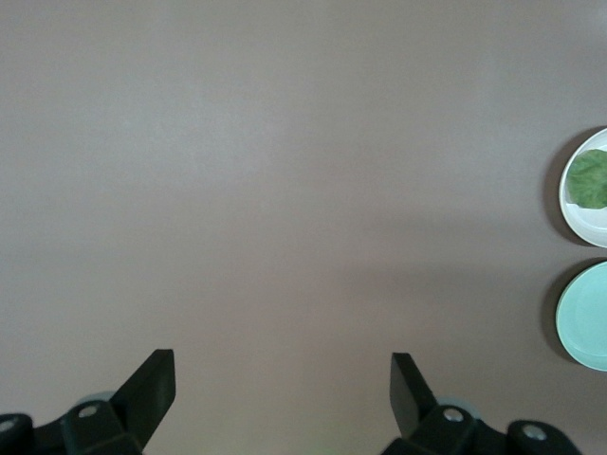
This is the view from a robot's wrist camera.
- the surface at (80,209) camera distance (centimeters): 62.2
- straight-line distance the surface at (453,90) to the surface at (538,311) (centimeters): 40.5
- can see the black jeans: Nope.
- depth to the leaf at (590,180) (centimeters): 58.8
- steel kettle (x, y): Not in the image.
